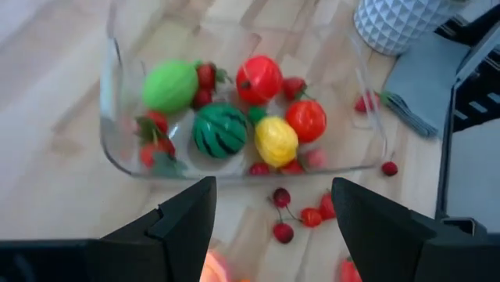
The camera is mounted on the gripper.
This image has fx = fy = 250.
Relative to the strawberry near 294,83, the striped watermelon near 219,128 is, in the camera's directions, 8.8cm to the left, 6.5cm down and 8.5cm back.
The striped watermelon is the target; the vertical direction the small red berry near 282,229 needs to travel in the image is up.
